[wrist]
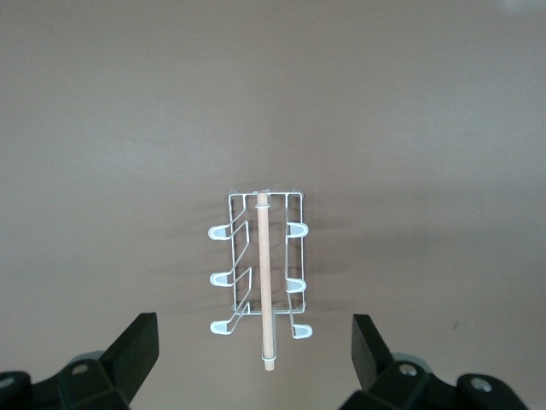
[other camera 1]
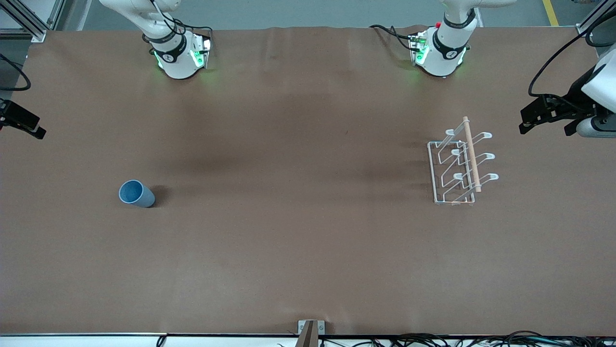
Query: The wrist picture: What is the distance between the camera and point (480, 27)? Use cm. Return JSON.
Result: {"value_cm": 56.7}
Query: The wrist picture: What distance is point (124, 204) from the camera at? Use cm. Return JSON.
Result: {"value_cm": 60.7}
